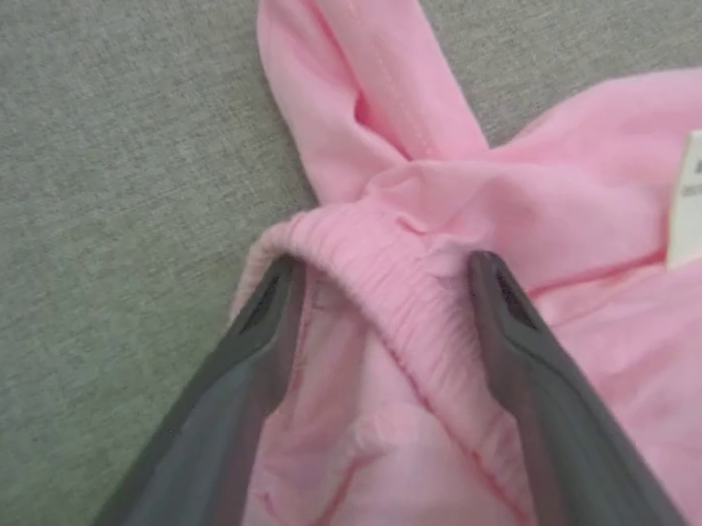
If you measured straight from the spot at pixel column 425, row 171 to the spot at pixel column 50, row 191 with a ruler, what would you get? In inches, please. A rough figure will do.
4 inches
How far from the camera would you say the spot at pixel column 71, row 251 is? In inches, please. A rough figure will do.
5 inches
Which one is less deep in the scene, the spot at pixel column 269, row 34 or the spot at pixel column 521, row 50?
the spot at pixel column 269, row 34
